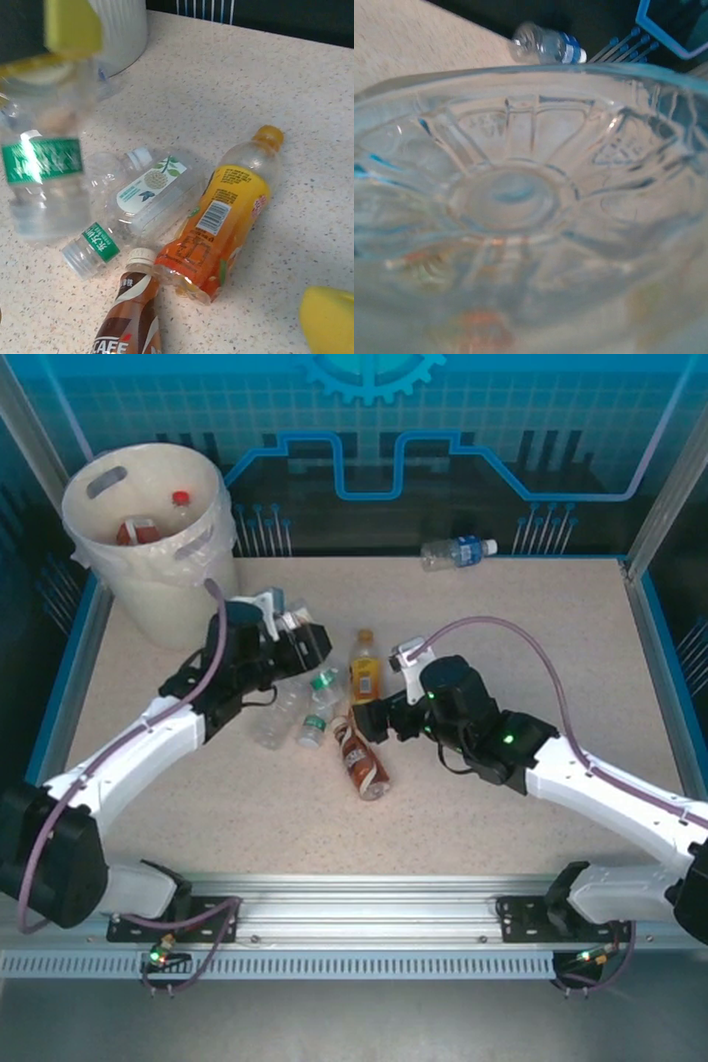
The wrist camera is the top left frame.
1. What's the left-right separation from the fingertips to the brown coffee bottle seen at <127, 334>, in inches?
left 0.6 in
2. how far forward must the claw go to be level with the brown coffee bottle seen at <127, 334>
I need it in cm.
about 9.3 cm
